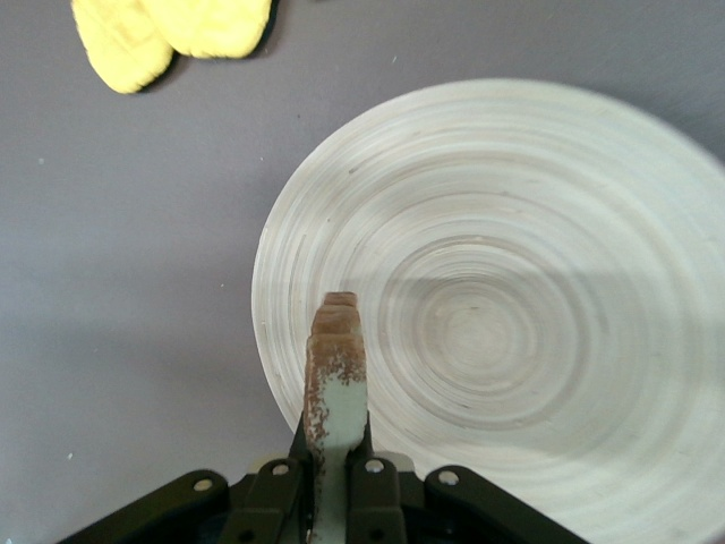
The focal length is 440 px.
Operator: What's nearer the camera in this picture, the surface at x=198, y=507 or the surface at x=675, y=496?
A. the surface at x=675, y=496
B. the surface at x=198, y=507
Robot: B. the surface at x=198, y=507
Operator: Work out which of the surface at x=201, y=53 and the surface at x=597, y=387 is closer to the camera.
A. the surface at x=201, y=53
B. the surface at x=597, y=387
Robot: B. the surface at x=597, y=387
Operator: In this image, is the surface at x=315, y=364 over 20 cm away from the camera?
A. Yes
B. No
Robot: B. No
